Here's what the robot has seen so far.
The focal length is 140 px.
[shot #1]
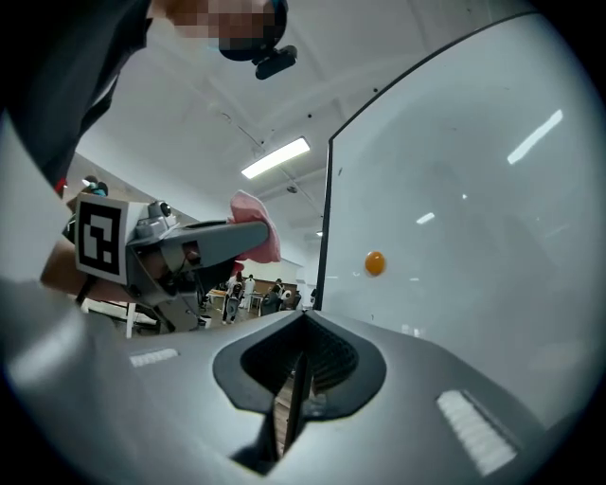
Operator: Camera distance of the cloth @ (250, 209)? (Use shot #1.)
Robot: Roughly 0.16 m
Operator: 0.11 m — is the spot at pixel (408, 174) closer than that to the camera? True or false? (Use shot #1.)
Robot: False
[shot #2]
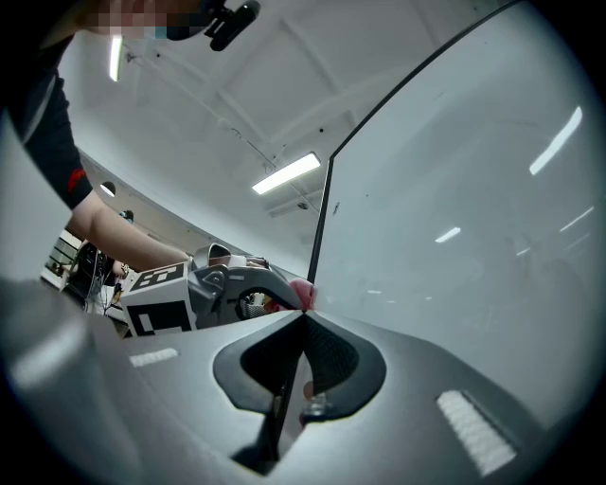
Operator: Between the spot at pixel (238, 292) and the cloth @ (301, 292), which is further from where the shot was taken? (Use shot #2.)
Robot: The cloth @ (301, 292)
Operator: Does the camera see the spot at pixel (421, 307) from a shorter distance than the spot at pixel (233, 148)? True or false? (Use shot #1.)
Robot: True
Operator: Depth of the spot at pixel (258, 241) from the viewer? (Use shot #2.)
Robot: Roughly 3.66 m
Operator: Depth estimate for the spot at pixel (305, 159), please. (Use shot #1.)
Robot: Roughly 2.72 m
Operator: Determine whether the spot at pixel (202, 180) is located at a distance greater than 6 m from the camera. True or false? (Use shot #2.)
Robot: False
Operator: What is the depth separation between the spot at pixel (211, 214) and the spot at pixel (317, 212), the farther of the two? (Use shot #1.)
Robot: Roughly 1.52 m
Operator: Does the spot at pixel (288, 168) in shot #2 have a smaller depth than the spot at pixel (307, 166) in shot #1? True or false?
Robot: True
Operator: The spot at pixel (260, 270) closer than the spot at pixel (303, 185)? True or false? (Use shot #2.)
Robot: True
